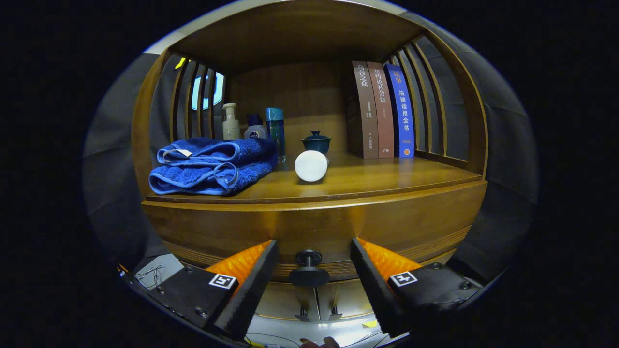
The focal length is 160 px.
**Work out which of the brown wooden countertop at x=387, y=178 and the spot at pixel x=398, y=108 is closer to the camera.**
The brown wooden countertop at x=387, y=178

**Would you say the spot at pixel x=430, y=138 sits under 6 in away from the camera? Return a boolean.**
False

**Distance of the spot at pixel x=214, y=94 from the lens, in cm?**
Approx. 35.6 cm

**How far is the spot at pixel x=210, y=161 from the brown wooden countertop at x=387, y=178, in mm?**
Approx. 213 mm

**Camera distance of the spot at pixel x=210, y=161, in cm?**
Approx. 16.0 cm

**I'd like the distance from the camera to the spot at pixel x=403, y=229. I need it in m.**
Approx. 0.132 m

